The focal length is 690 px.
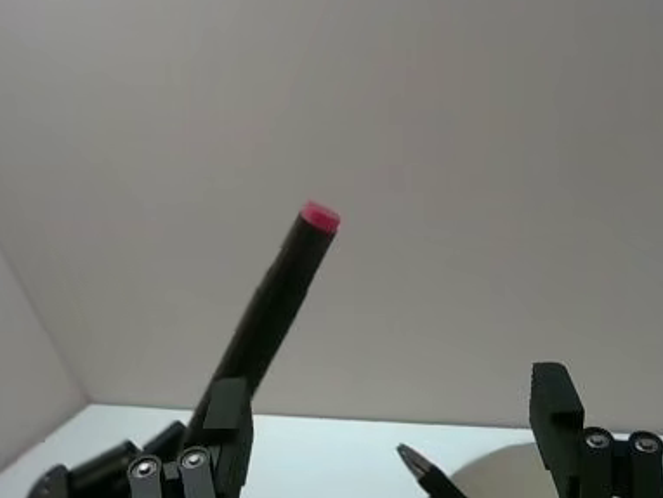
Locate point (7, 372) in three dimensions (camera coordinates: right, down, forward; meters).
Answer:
(-0.398, 0.150, 0.880)

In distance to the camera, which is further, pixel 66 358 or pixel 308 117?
pixel 66 358

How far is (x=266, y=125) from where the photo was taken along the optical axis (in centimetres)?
51.6

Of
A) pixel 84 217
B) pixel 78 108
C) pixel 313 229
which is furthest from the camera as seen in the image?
pixel 84 217

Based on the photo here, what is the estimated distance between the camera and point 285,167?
527mm

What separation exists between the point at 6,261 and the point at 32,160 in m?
0.223

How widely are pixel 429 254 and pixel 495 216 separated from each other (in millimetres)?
68

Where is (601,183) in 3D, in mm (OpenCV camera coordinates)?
(154, -38, 379)

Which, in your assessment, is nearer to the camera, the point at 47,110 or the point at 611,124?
the point at 611,124

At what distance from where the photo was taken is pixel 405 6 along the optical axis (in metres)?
0.393

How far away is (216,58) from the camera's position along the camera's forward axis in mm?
509

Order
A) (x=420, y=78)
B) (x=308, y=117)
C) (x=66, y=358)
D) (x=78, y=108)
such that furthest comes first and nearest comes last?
(x=66, y=358)
(x=78, y=108)
(x=308, y=117)
(x=420, y=78)

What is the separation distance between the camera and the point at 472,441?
53.1cm

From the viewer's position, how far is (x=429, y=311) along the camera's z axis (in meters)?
0.517

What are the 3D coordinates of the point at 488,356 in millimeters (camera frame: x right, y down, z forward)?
(116, 79, 506)

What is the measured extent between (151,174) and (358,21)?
29.1 centimetres

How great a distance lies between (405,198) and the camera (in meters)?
0.473

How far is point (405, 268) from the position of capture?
20.01 inches

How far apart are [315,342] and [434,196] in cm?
22.2

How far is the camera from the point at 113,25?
55.7cm

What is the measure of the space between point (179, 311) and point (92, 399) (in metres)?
0.353

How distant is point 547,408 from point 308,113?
1.173 ft

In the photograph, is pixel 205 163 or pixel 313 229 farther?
pixel 205 163
